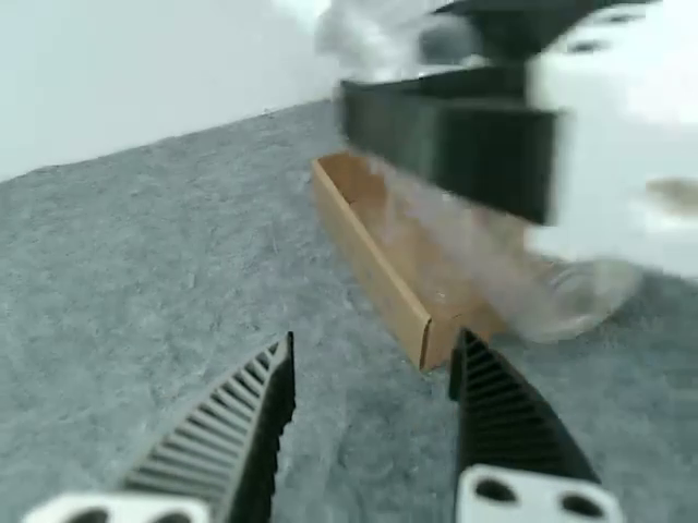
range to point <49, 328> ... 32 centimetres
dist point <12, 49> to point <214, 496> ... 41 centimetres
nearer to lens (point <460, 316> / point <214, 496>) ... point <214, 496>
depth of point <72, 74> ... 39 centimetres
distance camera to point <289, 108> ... 47 centimetres
